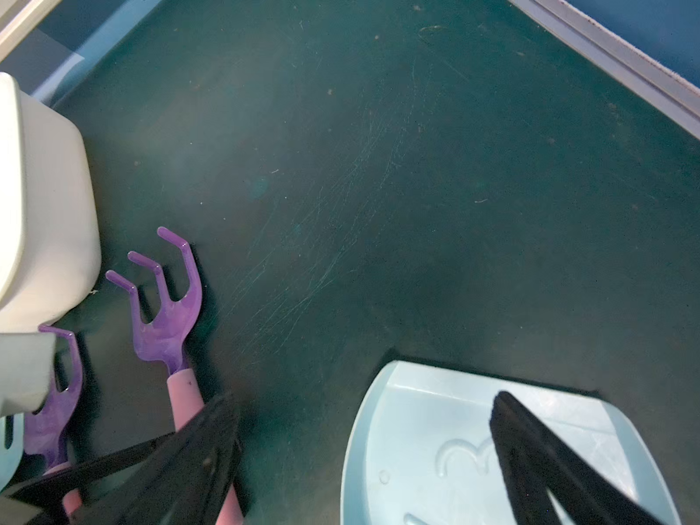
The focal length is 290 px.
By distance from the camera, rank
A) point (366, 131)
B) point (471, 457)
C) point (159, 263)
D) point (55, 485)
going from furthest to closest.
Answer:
point (159, 263), point (366, 131), point (471, 457), point (55, 485)

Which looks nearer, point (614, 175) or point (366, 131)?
point (614, 175)

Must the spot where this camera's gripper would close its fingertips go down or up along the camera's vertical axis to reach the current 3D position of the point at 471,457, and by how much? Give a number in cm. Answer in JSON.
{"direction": "down", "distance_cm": 5.5}

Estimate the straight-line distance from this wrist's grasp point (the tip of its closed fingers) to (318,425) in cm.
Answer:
11.8

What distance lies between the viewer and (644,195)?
0.17 m

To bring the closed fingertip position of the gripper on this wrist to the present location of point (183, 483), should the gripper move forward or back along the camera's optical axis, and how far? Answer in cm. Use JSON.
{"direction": "back", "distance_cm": 2.2}

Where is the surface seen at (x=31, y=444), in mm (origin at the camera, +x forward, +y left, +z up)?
(266, 278, -148)

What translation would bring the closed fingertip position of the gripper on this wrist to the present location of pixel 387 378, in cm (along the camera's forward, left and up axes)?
(9.4, -2.2, -2.1)

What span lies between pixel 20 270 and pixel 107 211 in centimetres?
9.5

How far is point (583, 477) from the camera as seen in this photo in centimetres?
6.3

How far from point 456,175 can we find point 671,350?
149 mm

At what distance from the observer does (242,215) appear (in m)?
0.26

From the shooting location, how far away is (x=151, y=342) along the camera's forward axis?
0.26 m

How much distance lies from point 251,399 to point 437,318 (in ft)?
0.47

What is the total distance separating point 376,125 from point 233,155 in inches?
5.36

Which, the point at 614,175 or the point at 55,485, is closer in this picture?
the point at 55,485

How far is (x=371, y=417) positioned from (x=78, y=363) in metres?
0.27

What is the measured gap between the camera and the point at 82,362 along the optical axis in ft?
0.90

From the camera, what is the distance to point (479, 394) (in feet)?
0.57

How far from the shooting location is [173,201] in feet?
0.93

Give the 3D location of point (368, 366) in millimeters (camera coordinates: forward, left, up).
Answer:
(198, -13, -65)

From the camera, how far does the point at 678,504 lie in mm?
141

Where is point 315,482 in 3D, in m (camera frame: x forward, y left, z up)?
(0.192, 0.022, -0.131)

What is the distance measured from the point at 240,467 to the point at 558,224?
0.26m

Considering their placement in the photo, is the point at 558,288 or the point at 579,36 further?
the point at 579,36

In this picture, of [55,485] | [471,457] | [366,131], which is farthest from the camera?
[366,131]

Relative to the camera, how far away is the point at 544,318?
0.573 ft
